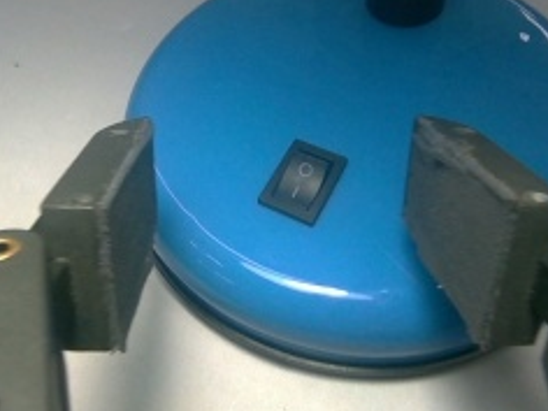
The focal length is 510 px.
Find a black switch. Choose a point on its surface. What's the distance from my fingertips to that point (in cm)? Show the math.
Where the fingertips would meet: at (285, 189), depth ≈ 11.2 cm
Black switch: at (298, 189), depth ≈ 12.4 cm
Forward = object depth - fingertip depth = 12.4 - 11.2 = 1.2 cm
Right of the fingertips ≈ 0.4 cm
Down from the fingertips ≈ 0.1 cm
Straight-line distance = √(forward² + right² + down²) = √(1.2² + 0.4² + 0.1²) = 1.3 cm
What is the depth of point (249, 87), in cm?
14.4
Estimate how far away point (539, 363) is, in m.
0.119
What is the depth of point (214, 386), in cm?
12.3
